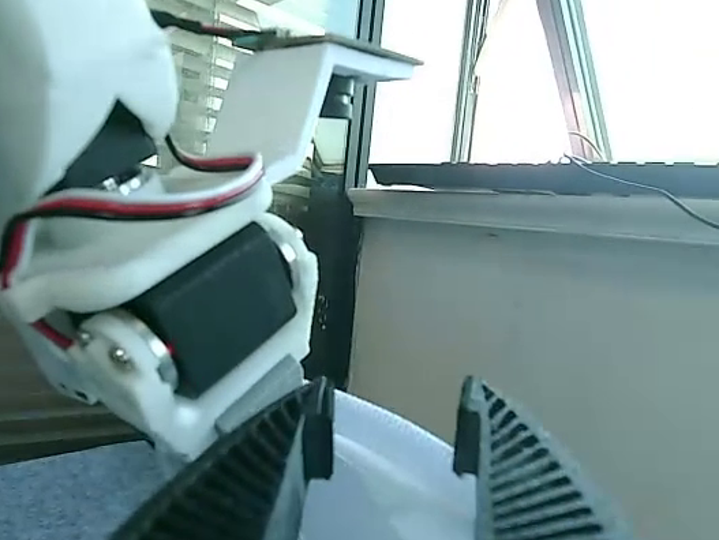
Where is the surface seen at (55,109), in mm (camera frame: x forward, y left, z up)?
(119, 57, 30)

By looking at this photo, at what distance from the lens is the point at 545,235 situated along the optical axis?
1.724 feet

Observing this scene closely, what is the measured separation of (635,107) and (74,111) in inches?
35.20

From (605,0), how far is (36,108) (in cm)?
91.3

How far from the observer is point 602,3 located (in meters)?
0.86

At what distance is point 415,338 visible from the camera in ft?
2.22

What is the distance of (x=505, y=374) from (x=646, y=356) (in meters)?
0.14

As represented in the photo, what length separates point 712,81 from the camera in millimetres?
771

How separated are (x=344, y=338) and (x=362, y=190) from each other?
190 mm

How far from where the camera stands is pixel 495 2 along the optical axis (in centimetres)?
85.4

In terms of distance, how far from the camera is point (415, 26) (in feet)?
2.55

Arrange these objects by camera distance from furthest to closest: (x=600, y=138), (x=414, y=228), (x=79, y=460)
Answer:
(x=600, y=138) → (x=414, y=228) → (x=79, y=460)

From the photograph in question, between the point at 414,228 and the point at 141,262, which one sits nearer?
the point at 141,262

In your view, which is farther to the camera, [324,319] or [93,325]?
[324,319]

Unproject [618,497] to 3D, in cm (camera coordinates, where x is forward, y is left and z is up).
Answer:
(48.1, -20.6, -18.1)

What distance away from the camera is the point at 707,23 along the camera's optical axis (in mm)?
755

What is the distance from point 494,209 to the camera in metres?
0.54

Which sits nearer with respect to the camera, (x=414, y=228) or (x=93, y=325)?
(x=93, y=325)

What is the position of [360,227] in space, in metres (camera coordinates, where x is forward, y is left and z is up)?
(0.747, -0.002, 0.052)

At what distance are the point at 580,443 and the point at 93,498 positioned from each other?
1.309ft

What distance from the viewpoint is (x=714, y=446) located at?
1.384 feet

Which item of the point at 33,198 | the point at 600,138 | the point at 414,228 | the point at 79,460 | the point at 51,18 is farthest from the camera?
the point at 600,138

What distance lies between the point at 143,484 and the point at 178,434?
437 mm
